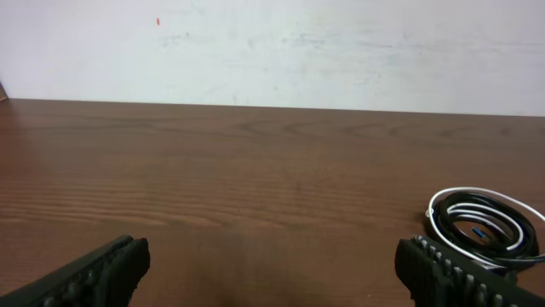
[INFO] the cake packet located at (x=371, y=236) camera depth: Not in view
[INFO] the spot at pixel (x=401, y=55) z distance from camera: 56.2 centimeters
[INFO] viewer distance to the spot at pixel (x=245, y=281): 26.1 centimeters
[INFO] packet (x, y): Not in frame
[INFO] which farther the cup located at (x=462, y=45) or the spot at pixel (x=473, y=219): Not found
